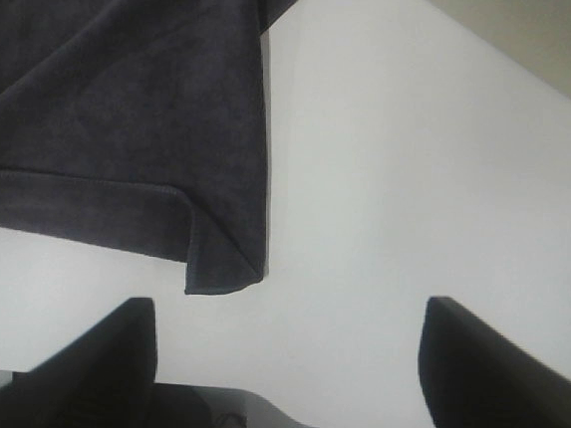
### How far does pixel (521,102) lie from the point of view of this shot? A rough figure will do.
36 centimetres

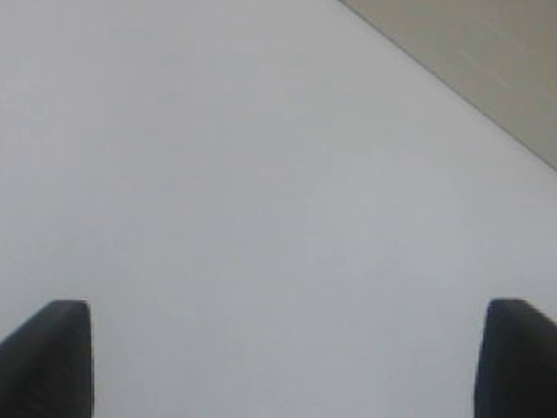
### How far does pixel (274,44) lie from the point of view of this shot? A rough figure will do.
51 centimetres

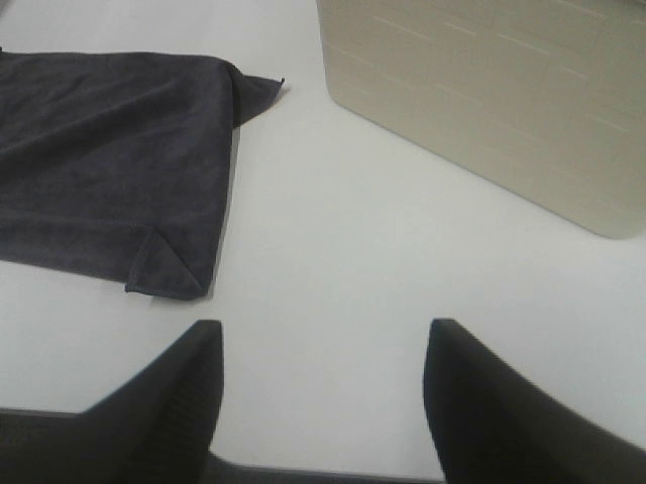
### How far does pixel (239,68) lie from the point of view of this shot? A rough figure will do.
55 centimetres

